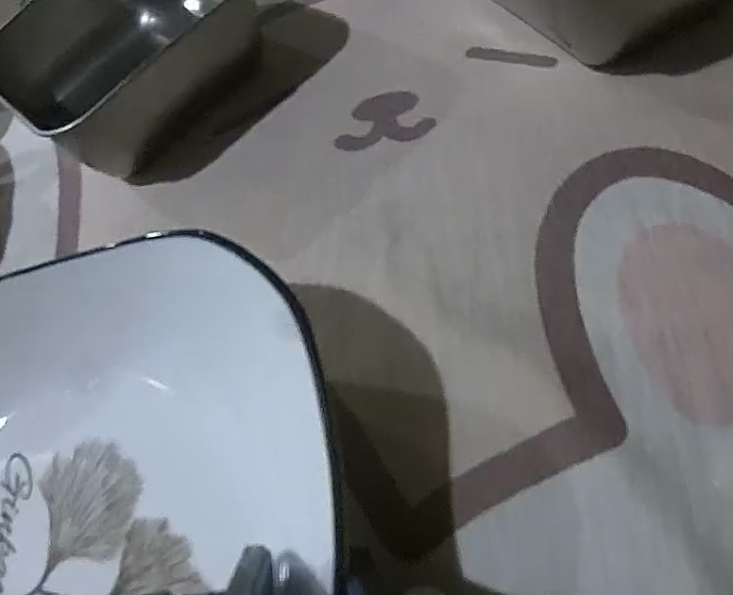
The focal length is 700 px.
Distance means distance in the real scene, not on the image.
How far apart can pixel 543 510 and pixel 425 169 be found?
11.7cm

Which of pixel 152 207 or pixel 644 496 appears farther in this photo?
pixel 152 207

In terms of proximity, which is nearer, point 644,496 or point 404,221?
point 644,496

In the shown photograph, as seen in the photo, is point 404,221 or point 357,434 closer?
point 357,434

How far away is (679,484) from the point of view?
155 millimetres

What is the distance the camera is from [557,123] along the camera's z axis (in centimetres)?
22.5

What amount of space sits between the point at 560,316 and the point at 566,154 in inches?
2.37

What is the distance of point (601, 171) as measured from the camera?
0.210 m

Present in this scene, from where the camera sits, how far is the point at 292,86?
272 millimetres

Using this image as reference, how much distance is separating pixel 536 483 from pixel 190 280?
0.325ft

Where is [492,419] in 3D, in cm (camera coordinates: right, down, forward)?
(3.3, 3.1, 17.7)

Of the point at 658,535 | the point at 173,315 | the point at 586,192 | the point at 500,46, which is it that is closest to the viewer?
the point at 658,535

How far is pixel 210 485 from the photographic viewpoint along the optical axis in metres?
0.177

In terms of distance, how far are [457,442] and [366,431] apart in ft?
0.082

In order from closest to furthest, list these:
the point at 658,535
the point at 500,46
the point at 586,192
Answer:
the point at 658,535, the point at 586,192, the point at 500,46

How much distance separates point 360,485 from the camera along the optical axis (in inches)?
6.99

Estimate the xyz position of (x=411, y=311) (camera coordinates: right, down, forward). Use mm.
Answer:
(13, 4, 201)

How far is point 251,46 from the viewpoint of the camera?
26.8cm

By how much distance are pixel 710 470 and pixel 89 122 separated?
22.3cm

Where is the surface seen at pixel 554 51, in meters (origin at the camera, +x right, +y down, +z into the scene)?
(0.070, -0.093, 0.244)

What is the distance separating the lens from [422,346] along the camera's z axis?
0.195 metres

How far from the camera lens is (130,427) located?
0.192 meters

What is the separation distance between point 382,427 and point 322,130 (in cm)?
11.9
